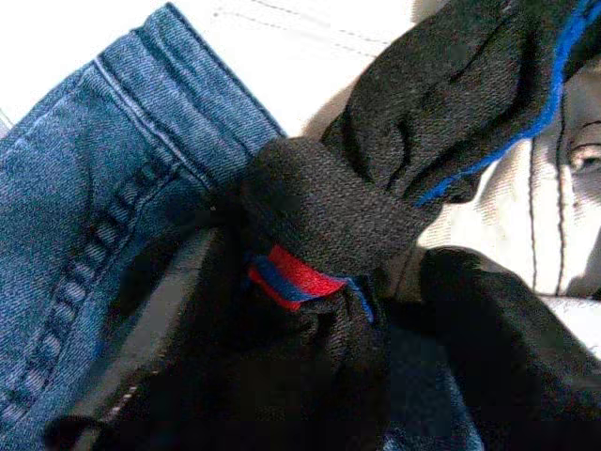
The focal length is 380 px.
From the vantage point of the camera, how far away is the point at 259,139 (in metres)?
0.099

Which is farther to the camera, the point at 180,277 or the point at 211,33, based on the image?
the point at 211,33

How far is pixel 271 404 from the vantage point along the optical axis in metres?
0.079

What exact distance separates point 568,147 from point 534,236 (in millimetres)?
24

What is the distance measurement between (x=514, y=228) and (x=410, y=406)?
0.053 meters

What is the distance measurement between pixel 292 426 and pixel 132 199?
6.7 cm

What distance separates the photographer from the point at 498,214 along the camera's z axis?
101 mm

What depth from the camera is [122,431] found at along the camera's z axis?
54 millimetres

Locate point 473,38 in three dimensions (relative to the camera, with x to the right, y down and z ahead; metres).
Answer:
(0.035, -0.037, 0.077)

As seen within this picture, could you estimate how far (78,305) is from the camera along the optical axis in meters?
0.097

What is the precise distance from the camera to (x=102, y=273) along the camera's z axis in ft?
0.326

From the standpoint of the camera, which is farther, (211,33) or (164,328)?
(211,33)

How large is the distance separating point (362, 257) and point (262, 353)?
3.1 cm

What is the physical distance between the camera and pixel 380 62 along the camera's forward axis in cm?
8.2

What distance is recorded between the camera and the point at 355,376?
8.6 cm

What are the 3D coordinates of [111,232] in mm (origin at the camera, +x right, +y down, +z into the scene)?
(-50, 3, 101)
